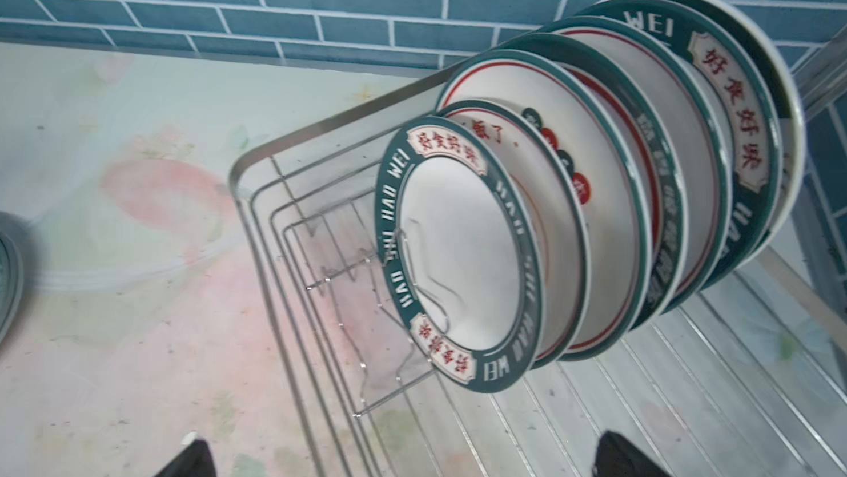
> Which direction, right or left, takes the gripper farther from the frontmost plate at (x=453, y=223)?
Left
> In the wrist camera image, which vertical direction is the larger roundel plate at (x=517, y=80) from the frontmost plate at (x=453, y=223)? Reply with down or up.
Up
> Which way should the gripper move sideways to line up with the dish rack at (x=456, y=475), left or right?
Right
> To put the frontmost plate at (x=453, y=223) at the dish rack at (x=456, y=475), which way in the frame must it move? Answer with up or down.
Down
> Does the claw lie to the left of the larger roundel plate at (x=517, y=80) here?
Yes
